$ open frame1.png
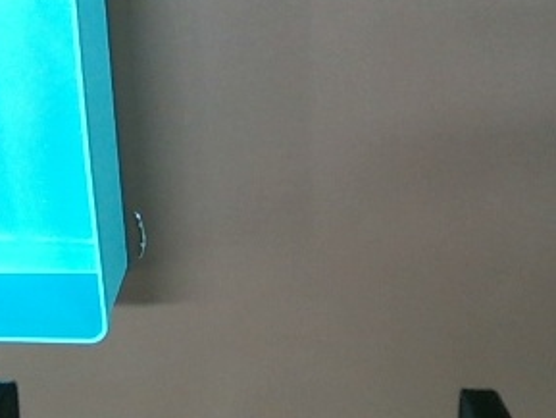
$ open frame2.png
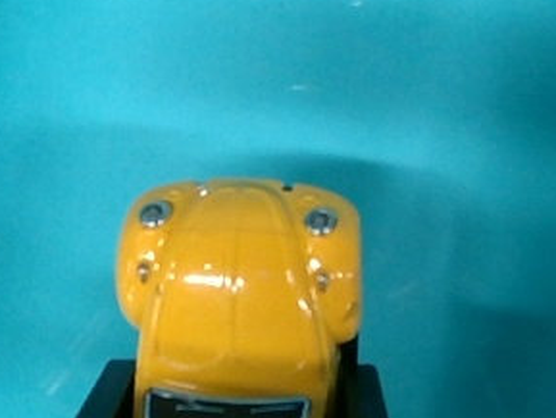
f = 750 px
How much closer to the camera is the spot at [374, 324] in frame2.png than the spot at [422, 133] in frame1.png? 388 mm
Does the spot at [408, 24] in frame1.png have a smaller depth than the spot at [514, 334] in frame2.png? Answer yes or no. no
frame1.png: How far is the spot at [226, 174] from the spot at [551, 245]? 281 mm
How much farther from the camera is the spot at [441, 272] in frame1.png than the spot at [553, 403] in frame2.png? 428 mm
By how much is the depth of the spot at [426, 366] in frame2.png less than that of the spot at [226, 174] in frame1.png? 406 mm
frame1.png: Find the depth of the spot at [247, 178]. 625 mm
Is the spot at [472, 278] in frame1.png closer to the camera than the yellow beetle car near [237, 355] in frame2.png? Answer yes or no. no
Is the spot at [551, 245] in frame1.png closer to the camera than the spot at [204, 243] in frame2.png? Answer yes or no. no
